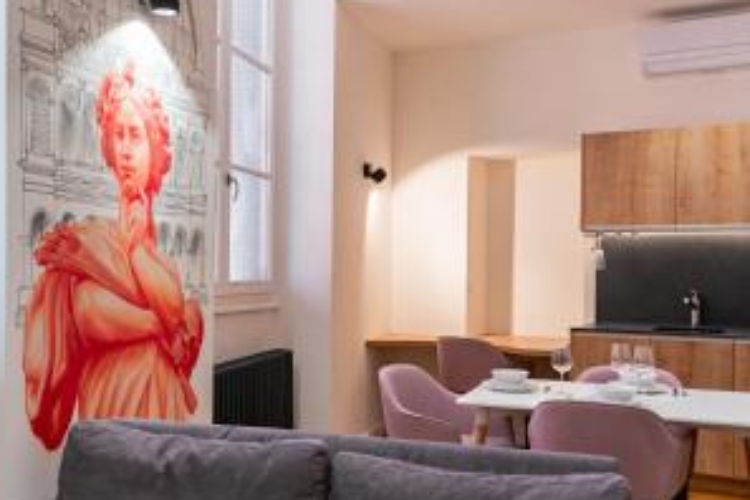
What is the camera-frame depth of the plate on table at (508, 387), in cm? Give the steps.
Edge pixels: (482, 386), (534, 386)
Actual span across the line of sight ≈ 22.9 cm
Span in pixels = 534 - 482 = 52 px
Focal length ≈ 810 px
Distance = focal length · actual span / span in pixels = 810 · 22.9 / 52 = 356.7 cm
